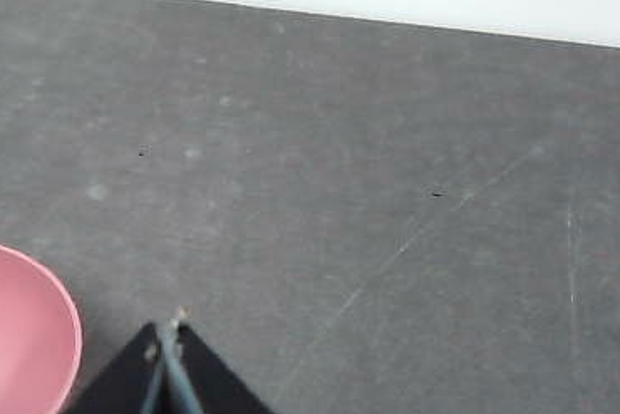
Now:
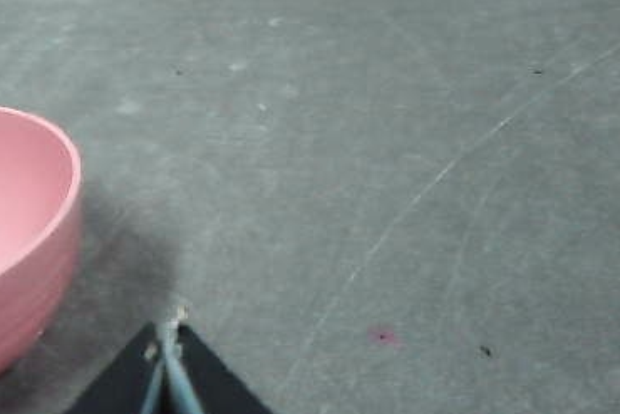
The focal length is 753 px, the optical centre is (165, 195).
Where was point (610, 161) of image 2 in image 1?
[479, 300]
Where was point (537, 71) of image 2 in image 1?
[436, 193]
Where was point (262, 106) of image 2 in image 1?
[212, 204]
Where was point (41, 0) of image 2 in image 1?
[10, 40]
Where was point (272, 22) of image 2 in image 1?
[222, 102]
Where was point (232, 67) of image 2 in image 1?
[187, 154]
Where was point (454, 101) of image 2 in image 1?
[368, 220]
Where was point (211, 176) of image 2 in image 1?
[168, 281]
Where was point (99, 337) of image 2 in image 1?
out of view
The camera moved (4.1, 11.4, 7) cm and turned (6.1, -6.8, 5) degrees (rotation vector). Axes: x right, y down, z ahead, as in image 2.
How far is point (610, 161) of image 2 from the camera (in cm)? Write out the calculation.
Match in image 1: (479, 300)
Lens distortion: small
Corrected for the turn = (479, 300) rotated by (-6.1, 6.8, -5) degrees = (610, 358)
Parallax in y = 358 - 161 = 197 px
Pixels from centre = 358 - 195 = 163 px
Depth = (focal length × move down - pixels from centre × move ahead) / parallax = (753 × 11.4 - 163 × 7) / 197 = (8584.2 - 1141) / 197 = 7443.2 / 197 = 37.8 cm
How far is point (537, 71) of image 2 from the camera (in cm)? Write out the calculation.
Match in image 1: (436, 193)
Lens distortion: small
Corrected for the turn = (436, 193) rotated by (-6.1, 6.8, -5) degrees = (546, 246)
Parallax in y = 246 - 71 = 175 px
Pixels from centre = 246 - 195 = 51 px
Depth = (focal length × move down - pixels from centre × move ahead) / parallax = (753 × 11.4 - 51 × 7) / 175 = (8584.2 - 357) / 175 = 8227.2 / 175 = 47.0 cm
